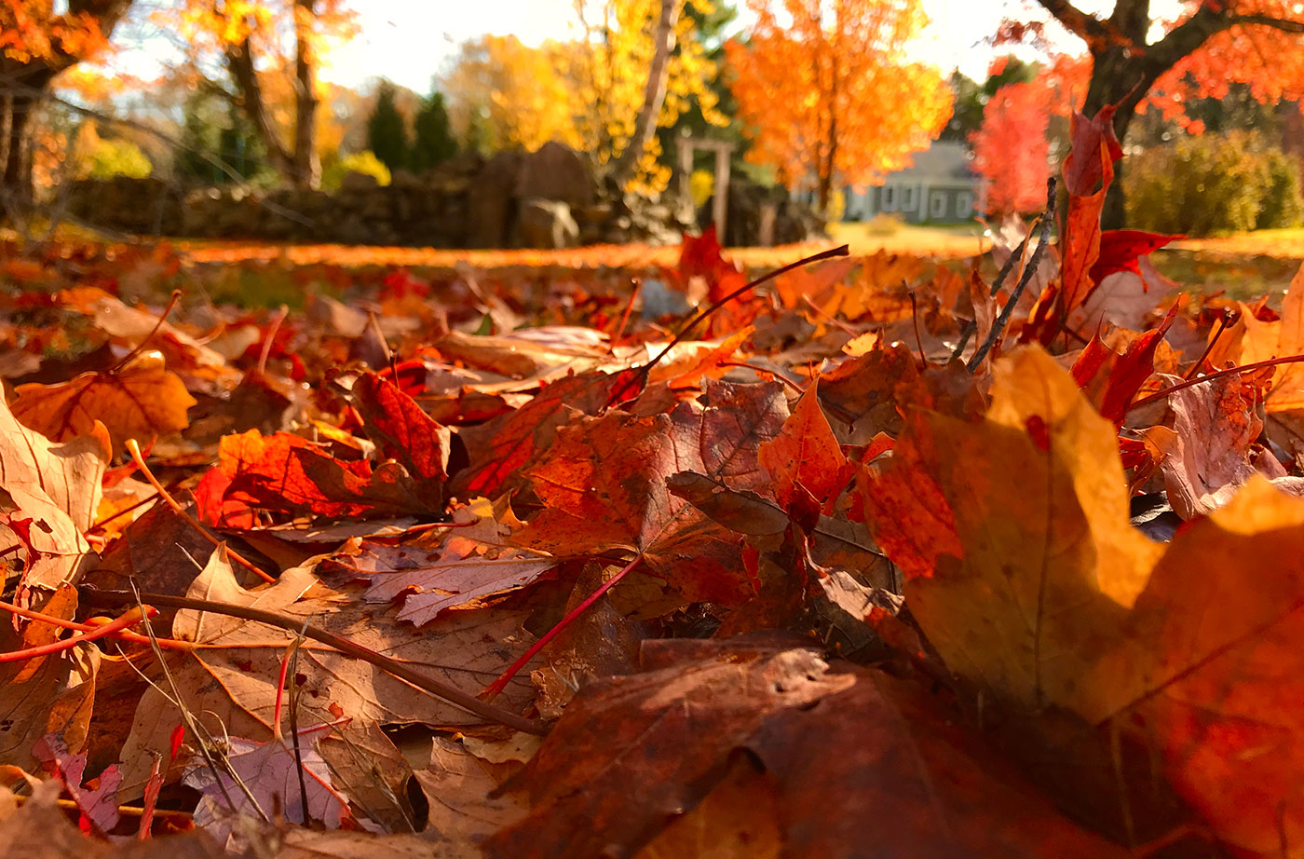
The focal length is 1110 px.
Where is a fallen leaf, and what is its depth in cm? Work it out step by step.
Location: (638, 497)
Edge pixels: (518, 541), (786, 416)
Span in the image = sqrt((786 - 518)**2 + (541 - 416)**2) = 296 px
Real span ~ 8.1 cm
Distance from the camera = focal length * real span / span in the image = 1110 * 8.1 / 296 = 30.4 cm
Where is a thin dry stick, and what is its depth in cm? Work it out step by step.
Location: (329, 640)
Edge pixels: (82, 585), (544, 726)
Span in the image = sqrt((544 - 82)**2 + (726 - 585)**2) = 483 px
Real span ~ 11.4 cm
Distance from the camera = focal length * real span / span in the image = 1110 * 11.4 / 483 = 26.2 cm
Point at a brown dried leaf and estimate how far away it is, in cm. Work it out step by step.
Location: (107, 403)
Edge pixels: (13, 410), (195, 399)
Span in the image = sqrt((195 - 13)**2 + (410 - 399)**2) = 182 px
Real span ~ 7.8 cm
Distance from the camera = focal length * real span / span in the image = 1110 * 7.8 / 182 = 47.6 cm
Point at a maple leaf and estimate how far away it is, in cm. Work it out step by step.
Location: (325, 670)
Edge pixels: (141, 698), (528, 643)
Span in the image = sqrt((528 - 141)**2 + (698 - 643)**2) = 391 px
Real span ~ 10.4 cm
Distance from the camera = focal length * real span / span in the image = 1110 * 10.4 / 391 = 29.5 cm
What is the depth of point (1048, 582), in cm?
20.9
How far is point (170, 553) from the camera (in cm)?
35.1
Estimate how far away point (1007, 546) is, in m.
0.21
